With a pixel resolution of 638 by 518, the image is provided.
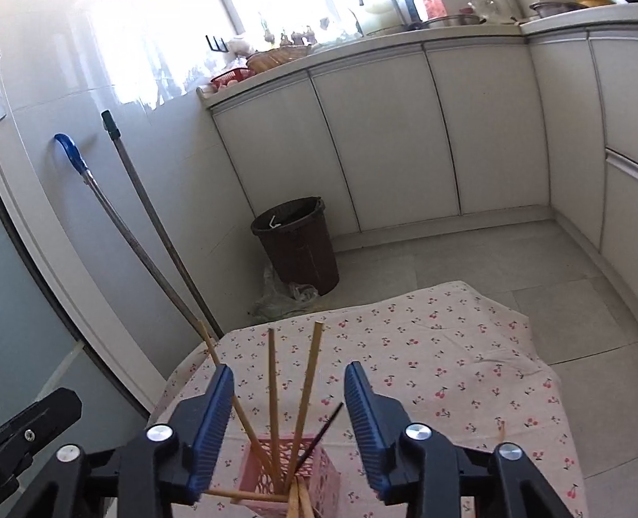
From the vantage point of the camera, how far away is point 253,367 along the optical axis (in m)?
0.502

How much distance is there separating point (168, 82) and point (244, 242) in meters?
0.659

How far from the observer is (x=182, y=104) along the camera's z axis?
925 mm

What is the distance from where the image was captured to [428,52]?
0.855 m

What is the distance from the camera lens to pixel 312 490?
0.689 ft

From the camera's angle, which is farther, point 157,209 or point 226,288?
point 226,288

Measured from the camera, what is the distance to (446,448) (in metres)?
0.061

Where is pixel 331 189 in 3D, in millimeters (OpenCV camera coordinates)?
(50, -262, 1177)

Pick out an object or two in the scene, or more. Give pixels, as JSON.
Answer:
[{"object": "holder", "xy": [297, 473]}]

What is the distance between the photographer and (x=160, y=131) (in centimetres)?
80.8

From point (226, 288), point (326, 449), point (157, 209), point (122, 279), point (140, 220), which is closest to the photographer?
point (326, 449)

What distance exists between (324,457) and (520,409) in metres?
0.243

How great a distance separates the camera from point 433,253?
1.137 m

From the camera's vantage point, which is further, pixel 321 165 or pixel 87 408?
pixel 321 165

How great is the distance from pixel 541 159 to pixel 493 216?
0.315 meters

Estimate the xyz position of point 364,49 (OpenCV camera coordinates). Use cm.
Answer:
(16.6, -69.7, 88.2)

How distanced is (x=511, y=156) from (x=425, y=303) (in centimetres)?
83.8

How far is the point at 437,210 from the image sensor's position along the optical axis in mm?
1148
